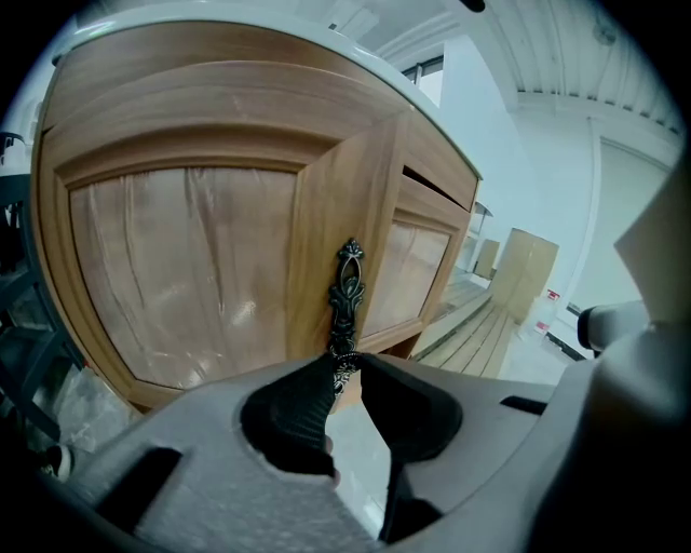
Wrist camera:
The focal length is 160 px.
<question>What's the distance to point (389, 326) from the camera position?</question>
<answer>27.2 cm, roughly.</answer>
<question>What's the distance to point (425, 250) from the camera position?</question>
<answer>23.1 cm, roughly.</answer>
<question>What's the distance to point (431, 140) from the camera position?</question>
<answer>14.7 cm, roughly.</answer>
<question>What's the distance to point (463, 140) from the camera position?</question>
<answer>16.8 cm, roughly.</answer>
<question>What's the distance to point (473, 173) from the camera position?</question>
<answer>21.9 cm, roughly.</answer>
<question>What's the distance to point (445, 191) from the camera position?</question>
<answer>19.8 cm, roughly.</answer>
